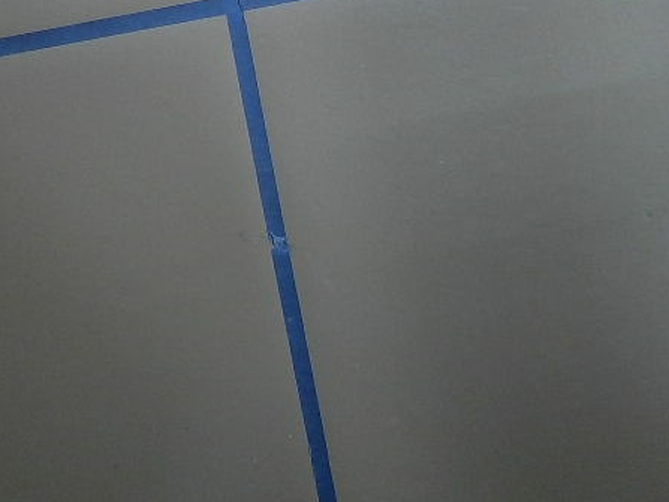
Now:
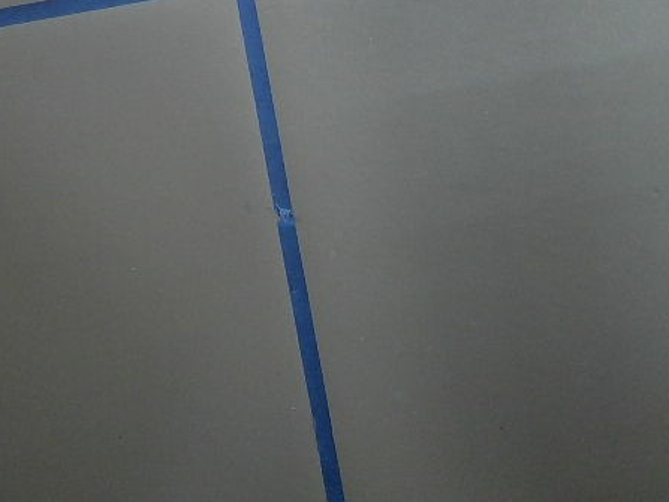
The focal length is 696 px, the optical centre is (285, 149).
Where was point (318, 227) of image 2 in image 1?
[312, 254]
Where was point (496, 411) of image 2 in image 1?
[492, 437]
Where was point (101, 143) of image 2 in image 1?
[94, 172]
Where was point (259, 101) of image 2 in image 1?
[252, 129]
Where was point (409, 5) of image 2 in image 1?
[401, 32]
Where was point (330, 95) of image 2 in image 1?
[322, 122]
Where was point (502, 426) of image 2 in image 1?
[498, 452]
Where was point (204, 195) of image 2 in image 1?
[198, 224]
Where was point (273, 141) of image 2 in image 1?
[266, 169]
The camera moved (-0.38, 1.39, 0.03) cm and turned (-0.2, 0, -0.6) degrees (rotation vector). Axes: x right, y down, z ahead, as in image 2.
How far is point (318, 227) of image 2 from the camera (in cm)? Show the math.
Match in image 1: (312, 254)
Lens distortion: small
Without the rotation = (312, 254) rotated by (0.2, 0, 0.6) degrees = (311, 252)
Parallax in y = 252 − 227 = 25 px
Pixels from centre = 252 − 149 = 103 px
Depth = (focal length × move down − pixels from centre × move ahead) ÷ parallax = (696 × 1.39 − 103 × 0.03) ÷ 25 = (967.44 − 3.09) ÷ 25 = 964.35 ÷ 25 = 38.6 cm
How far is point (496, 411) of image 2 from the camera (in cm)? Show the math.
Match in image 1: (492, 437)
Lens distortion: small
Without the rotation = (492, 437) rotated by (0.2, 0, 0.6) degrees = (489, 436)
Parallax in y = 436 − 411 = 25 px
Pixels from centre = 436 − 149 = 287 px
Depth = (focal length × move down − pixels from centre × move ahead) ÷ parallax = (696 × 1.39 − 287 × 0.03) ÷ 25 = (967.44 − 8.61) ÷ 25 = 958.83 ÷ 25 = 38.4 cm
